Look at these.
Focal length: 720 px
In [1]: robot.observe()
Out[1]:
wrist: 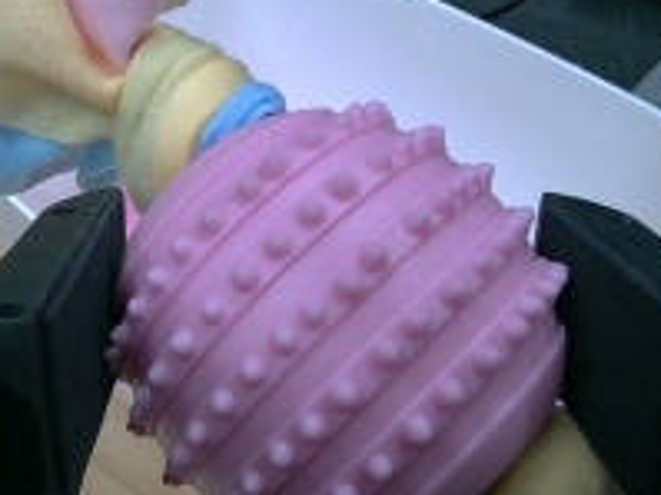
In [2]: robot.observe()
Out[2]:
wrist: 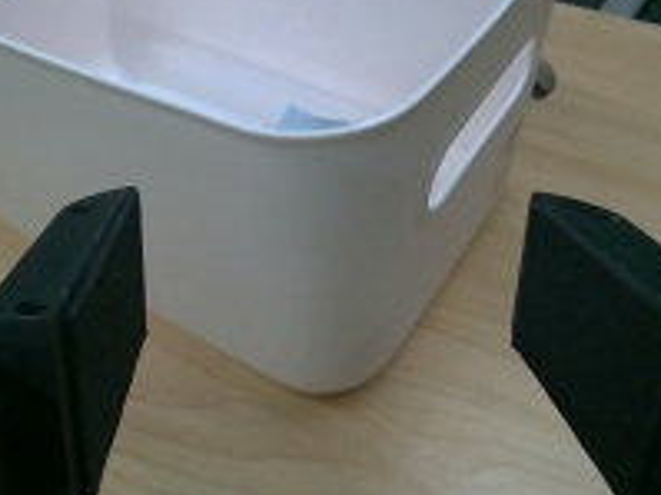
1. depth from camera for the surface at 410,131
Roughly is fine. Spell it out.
One hundred eighty-two millimetres.
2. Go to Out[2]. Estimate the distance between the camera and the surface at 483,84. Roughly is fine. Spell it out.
Two hundred sixteen millimetres.
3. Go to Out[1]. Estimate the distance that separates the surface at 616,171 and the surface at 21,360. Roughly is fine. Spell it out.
Two hundred sixty-five millimetres.
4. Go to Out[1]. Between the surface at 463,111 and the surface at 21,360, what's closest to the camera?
The surface at 21,360.
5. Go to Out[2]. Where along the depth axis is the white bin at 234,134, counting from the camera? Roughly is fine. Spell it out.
One hundred seventy-six millimetres.
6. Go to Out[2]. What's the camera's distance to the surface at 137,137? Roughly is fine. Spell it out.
Two hundred three millimetres.
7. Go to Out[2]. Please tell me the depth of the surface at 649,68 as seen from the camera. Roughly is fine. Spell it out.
Four hundred nineteen millimetres.
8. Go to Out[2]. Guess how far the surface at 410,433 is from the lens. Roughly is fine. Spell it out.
Two hundred eighty-two millimetres.
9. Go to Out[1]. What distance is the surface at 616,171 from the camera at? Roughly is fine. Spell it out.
Two hundred eighty-eight millimetres.
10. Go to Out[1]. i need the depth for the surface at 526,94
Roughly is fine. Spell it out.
Two hundred ninety-seven millimetres.
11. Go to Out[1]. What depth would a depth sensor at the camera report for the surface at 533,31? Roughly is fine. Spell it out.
One thousand six hundred twelve millimetres.
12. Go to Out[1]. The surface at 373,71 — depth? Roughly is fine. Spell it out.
Three hundred forty-two millimetres.
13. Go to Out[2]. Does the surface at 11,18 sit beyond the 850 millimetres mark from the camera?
No.
